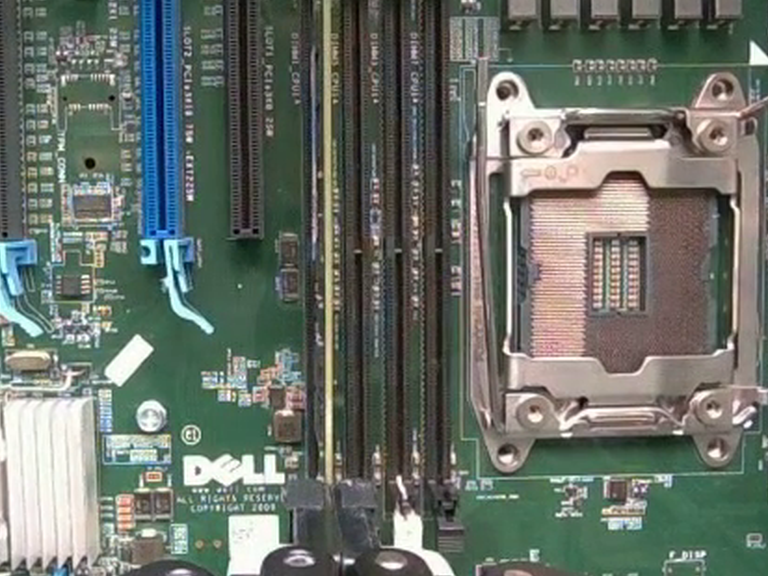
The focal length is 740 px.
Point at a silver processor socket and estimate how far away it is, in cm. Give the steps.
Pixel: (620, 277)
Edges: (613, 111), (616, 436)
Apparent size = sqrt((616 - 613)^2 + (436 - 111)^2) = 325 px
Physical size ≈ 8.4 cm
Depth = focal length * physical size / apparent size = 740 * 8.4 / 325 = 19.1 cm
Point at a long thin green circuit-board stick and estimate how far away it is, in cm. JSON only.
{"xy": [328, 192], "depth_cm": 18.0}
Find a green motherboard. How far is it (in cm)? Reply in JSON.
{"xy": [106, 99], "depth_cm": 18.8}
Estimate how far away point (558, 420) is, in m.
0.188
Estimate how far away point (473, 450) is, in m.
0.193
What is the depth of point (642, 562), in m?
0.196
